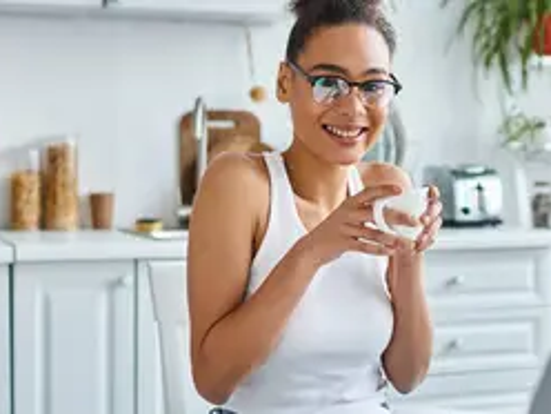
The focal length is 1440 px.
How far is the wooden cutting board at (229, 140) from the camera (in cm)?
409.8
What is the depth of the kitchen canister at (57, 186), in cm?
387.9
